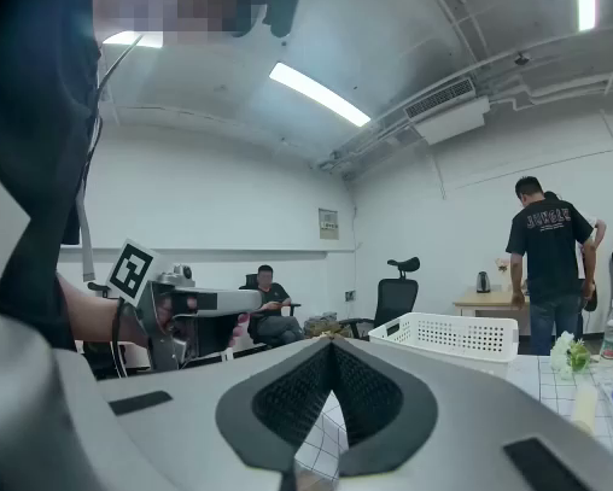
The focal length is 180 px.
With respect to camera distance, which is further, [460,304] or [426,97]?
[426,97]

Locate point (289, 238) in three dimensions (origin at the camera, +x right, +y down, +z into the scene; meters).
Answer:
(-0.282, -0.117, 2.928)

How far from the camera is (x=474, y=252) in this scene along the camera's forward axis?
179.7 centimetres

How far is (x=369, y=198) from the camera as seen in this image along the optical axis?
336.0 cm

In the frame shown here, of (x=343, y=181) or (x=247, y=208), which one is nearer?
(x=247, y=208)

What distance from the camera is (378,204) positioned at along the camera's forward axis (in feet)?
10.477

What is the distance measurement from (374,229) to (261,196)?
2083 millimetres

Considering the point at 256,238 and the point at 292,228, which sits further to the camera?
the point at 292,228

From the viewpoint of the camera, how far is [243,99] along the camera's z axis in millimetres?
1945

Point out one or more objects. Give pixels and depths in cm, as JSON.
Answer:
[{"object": "basket", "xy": [449, 333], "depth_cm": 43.7}]

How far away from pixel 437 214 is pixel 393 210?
778mm

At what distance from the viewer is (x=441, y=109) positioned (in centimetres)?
153.4

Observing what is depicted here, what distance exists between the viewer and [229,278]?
2459mm

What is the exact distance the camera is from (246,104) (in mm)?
2027

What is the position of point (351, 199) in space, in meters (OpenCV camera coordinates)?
(0.951, -0.990, 3.748)

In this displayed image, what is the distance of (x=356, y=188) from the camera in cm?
366.2

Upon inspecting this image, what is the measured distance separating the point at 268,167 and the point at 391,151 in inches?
84.80

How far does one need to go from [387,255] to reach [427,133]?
6.698 ft
